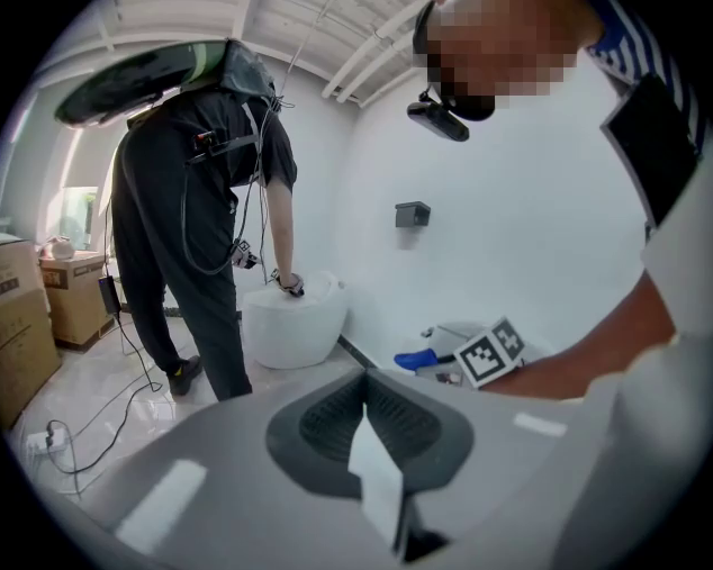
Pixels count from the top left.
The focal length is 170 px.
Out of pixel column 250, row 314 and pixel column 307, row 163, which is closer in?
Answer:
pixel column 250, row 314
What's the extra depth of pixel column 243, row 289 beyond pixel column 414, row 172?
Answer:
18.9 in
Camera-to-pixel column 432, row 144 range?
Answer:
31.5 in
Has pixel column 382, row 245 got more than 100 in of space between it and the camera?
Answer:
no
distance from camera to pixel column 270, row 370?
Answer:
35.7 in
